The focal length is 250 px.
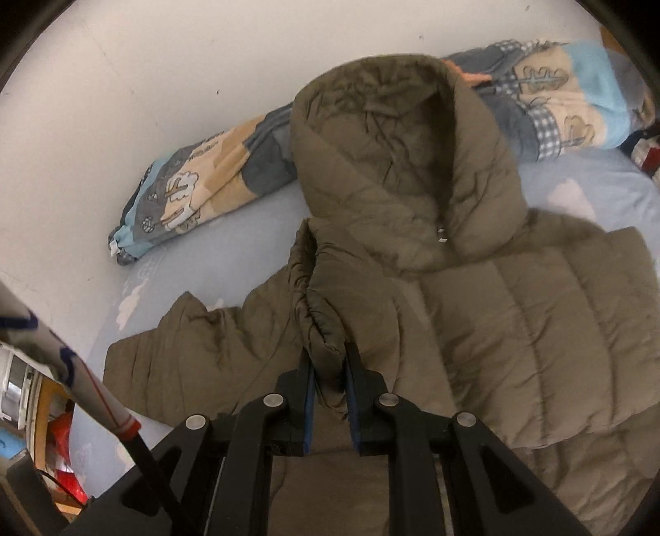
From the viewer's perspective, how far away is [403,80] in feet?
0.79

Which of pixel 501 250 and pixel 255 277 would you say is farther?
pixel 255 277

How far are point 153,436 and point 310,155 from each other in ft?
1.46

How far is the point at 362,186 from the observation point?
266 mm

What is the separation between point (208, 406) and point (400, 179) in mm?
354

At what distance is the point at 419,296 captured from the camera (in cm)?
19.6

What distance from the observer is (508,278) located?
0.558ft

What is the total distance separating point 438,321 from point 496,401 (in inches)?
2.94

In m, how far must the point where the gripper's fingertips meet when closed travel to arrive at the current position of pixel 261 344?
0.14

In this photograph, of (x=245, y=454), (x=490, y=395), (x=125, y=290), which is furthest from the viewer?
(x=125, y=290)

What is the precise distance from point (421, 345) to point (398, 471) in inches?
4.74

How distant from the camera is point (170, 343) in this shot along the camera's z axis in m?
0.27

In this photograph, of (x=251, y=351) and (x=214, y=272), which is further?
(x=214, y=272)

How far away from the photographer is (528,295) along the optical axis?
0.498 feet

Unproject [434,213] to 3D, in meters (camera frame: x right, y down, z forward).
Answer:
(0.130, -0.086, 0.278)

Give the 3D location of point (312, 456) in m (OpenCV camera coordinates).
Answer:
(-0.011, 0.130, 0.161)

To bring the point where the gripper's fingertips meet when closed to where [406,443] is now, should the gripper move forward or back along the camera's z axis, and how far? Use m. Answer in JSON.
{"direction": "back", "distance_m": 0.073}

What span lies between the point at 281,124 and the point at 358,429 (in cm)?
48.8

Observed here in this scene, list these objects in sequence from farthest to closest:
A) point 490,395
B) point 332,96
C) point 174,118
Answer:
point 174,118 > point 332,96 > point 490,395

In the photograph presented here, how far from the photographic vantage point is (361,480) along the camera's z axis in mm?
138

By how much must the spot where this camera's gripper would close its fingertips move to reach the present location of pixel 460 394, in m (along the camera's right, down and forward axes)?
(0.086, 0.035, 0.008)

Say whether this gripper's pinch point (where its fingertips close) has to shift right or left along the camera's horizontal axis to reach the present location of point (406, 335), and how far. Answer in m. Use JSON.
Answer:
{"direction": "right", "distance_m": 0.052}

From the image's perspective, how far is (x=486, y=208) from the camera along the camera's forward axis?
0.702 ft

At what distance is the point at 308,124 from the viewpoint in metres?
0.27

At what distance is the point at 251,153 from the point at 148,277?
424mm

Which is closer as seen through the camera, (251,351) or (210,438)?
(210,438)

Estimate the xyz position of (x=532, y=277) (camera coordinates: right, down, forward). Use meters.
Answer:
(0.169, -0.006, 0.159)
